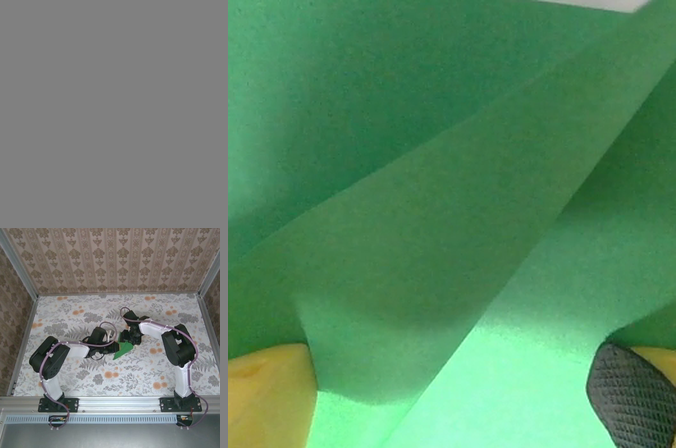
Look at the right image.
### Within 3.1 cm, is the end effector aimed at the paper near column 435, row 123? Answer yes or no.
No

